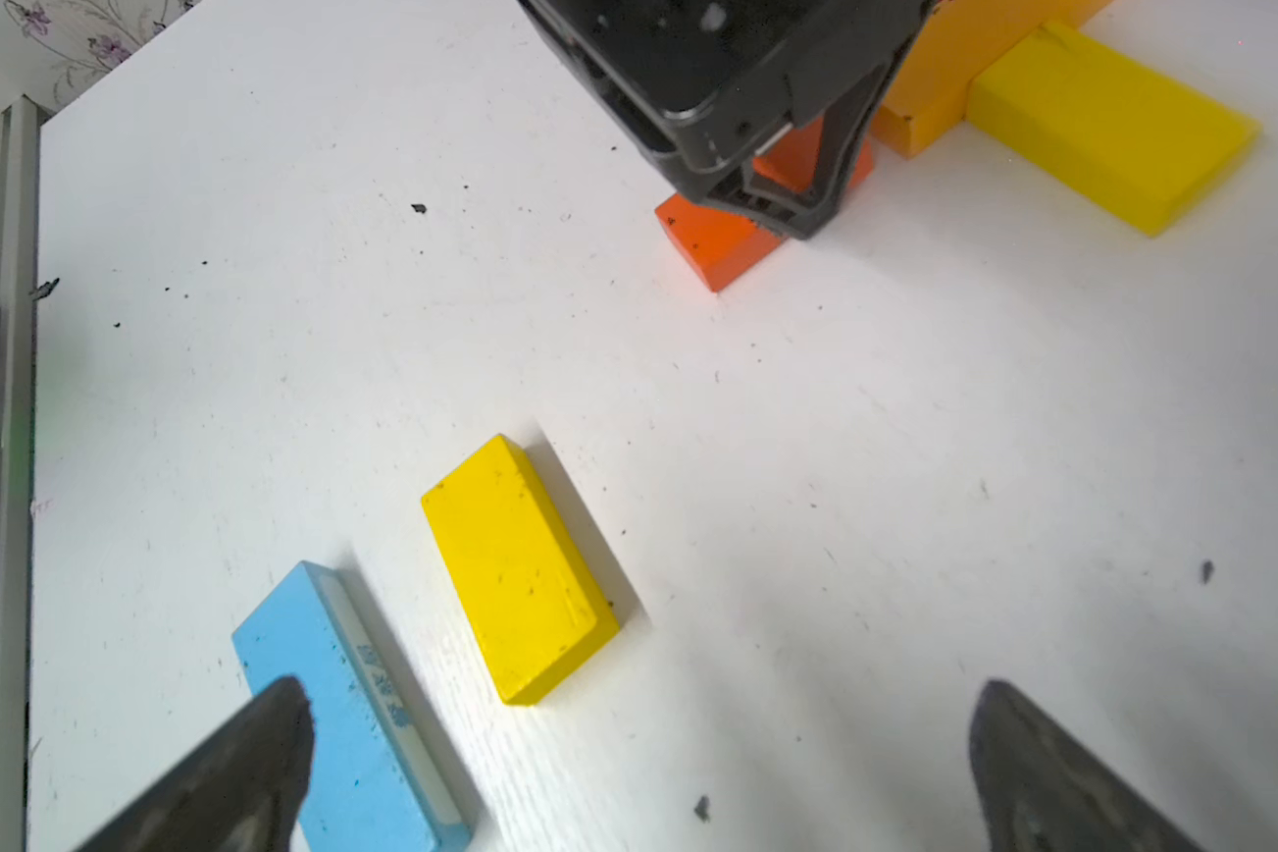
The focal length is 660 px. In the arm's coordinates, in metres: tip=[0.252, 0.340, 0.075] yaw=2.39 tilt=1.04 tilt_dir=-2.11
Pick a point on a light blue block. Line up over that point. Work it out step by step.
Light blue block: at (387, 836)
Going straight down, the gripper lands at: (726, 736)
Error right in the picture ≈ -0.078 m
Error up in the picture ≈ -0.019 m
Picture right, in the arm's axes = (cos(yaw), sin(yaw)) = (cos(2.39), sin(2.39)) = (-0.731, 0.683)
Picture up, in the arm's axes = (-sin(yaw), cos(yaw)) = (-0.683, -0.731)
Move = error right * picture right + error up * picture up = -0.078 * (-0.731, 0.683) + (-0.019) * (-0.683, -0.731) = (0.070, -0.039) m
Goal = tip + move = (0.252, 0.340) + (0.070, -0.039) = (0.322, 0.301) m
Length of the move = sqrt(0.070^2 + (-0.039)^2) = 0.080 m
Lined up already (within 0.02 m)? 0.080 >= 0.02, so no
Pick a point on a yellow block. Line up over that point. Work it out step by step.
Yellow block: at (537, 607)
Going straight down, the gripper lands at: (726, 736)
Error right in the picture ≈ -0.043 m
Error up in the picture ≈ 0.026 m
Picture right, in the arm's axes = (cos(yaw), sin(yaw)) = (cos(2.39), sin(2.39)) = (-0.731, 0.683)
Picture up, in the arm's axes = (-sin(yaw), cos(yaw)) = (-0.683, -0.731)
Move = error right * picture right + error up * picture up = -0.043 * (-0.731, 0.683) + 0.026 * (-0.683, -0.731) = (0.014, -0.048) m
Goal = tip + move = (0.252, 0.340) + (0.014, -0.048) = (0.266, 0.292) m
Length of the move = sqrt(0.014^2 + (-0.048)^2) = 0.050 m
Lined up already (within 0.02 m)? 0.050 >= 0.02, so no
